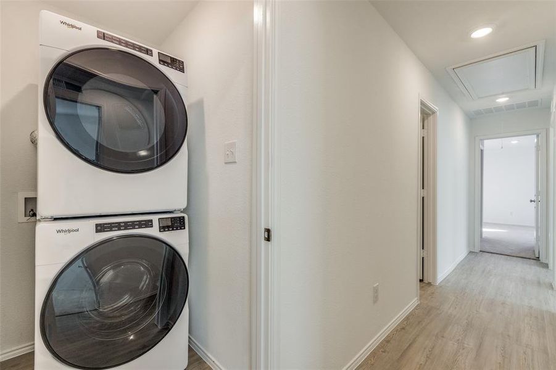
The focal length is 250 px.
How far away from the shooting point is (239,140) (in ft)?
4.13

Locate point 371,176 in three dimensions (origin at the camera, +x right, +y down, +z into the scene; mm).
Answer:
(644, -62, 1699)

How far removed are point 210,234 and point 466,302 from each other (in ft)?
8.57

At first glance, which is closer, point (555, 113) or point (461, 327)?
point (461, 327)

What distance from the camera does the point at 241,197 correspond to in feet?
4.09

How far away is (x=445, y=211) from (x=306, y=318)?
2.76 m

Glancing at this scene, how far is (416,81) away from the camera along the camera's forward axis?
7.69ft

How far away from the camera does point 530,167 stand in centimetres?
714

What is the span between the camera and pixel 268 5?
1.08 m

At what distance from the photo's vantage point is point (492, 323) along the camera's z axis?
2055 mm

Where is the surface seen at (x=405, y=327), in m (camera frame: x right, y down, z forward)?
(1.02, 1.14, 1.96)

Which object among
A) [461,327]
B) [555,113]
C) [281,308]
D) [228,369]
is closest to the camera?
[281,308]

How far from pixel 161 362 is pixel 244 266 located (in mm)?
693

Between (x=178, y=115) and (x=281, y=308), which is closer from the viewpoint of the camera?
(x=281, y=308)

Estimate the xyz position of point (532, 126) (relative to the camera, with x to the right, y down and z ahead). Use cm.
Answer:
(394, -90, 381)

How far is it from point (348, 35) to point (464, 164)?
3.57 m

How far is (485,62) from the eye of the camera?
2.42m

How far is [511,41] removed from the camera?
6.90ft

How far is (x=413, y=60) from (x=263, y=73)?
1923 mm

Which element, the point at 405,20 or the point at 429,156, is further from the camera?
the point at 429,156

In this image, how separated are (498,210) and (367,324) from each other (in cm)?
884

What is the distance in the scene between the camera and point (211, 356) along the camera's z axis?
145cm

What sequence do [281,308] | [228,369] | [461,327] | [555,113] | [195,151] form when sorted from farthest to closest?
[555,113], [461,327], [195,151], [228,369], [281,308]
